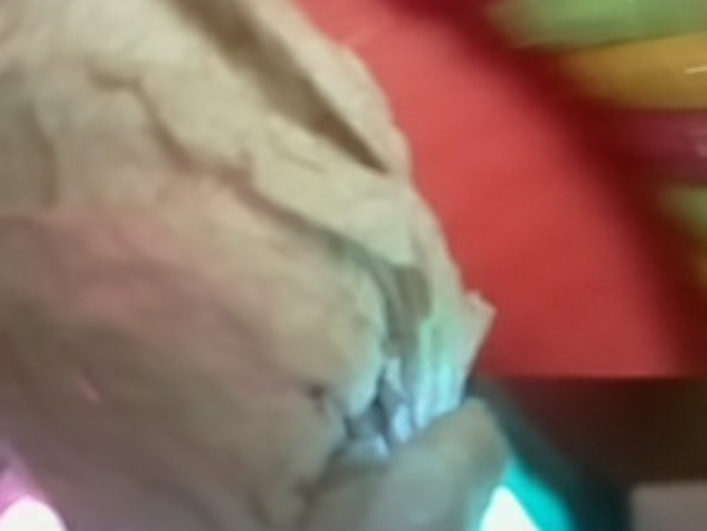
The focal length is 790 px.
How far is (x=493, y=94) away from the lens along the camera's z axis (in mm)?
86

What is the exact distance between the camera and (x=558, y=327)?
95 mm

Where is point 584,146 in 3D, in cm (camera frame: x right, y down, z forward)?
(2.6, -1.3, 9.1)

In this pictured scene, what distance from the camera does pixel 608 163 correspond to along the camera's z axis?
9.1 cm

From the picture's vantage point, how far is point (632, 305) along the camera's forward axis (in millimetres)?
97

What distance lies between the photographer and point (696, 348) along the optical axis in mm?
99

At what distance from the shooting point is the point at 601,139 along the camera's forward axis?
0.088m

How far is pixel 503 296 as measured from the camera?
0.301ft

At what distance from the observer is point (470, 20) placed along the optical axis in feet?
0.255

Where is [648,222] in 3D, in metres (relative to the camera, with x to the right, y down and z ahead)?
(0.033, -0.005, 0.094)

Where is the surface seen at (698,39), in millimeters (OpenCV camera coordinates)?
(32, -21, 75)

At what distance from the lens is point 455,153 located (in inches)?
3.38
